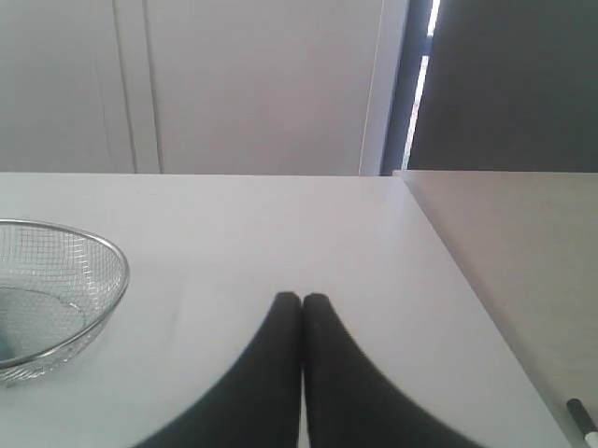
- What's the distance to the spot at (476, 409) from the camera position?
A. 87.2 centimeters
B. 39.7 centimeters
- B.
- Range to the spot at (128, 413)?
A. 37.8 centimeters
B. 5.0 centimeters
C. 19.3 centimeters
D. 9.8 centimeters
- A.
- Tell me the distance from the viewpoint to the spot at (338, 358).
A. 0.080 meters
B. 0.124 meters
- A.
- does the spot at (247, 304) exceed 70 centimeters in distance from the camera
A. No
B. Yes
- A.
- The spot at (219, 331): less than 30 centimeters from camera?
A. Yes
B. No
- B.
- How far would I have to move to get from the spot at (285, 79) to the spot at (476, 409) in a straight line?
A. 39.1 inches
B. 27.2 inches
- B.
